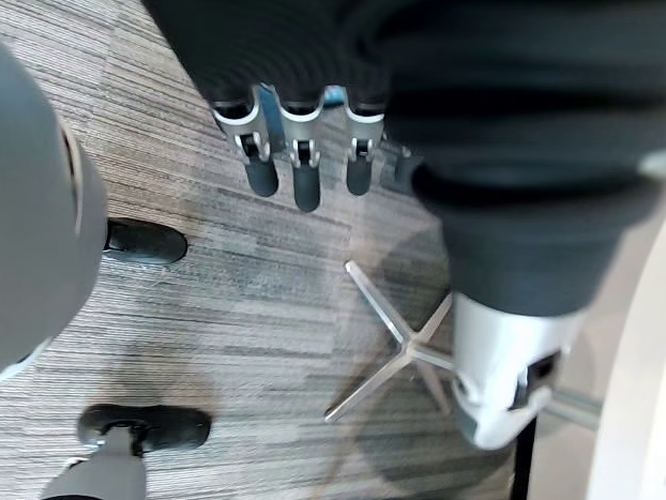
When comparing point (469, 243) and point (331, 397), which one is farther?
point (331, 397)

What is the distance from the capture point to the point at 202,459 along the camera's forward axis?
1.861 feet

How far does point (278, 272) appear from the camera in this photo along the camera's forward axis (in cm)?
61.9

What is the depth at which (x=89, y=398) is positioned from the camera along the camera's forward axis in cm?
50.0

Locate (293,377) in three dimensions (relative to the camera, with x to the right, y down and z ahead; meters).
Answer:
(-0.075, 0.250, 0.629)

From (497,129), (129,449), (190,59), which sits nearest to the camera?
(497,129)

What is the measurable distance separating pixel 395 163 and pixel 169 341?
1.862 feet

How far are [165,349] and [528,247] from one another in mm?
608

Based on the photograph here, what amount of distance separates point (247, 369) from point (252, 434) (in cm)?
12.3

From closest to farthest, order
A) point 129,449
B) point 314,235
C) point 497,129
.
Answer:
point 497,129
point 129,449
point 314,235

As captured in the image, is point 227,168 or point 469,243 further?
point 227,168

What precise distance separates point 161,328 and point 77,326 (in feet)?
0.37

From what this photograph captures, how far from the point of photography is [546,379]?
61 millimetres

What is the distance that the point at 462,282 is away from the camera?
2.35 inches

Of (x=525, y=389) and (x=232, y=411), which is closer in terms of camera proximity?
(x=525, y=389)

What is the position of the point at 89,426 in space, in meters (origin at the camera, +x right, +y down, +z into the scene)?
(-0.369, 0.269, 0.492)

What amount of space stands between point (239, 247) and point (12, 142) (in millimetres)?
427

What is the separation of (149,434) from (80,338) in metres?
0.18

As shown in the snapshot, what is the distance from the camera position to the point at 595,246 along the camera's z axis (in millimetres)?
46

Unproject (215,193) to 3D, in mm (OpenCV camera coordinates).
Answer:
(-203, -100, 573)

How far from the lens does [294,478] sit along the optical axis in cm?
63.1

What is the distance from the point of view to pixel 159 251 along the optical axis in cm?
52.0

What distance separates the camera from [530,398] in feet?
0.21
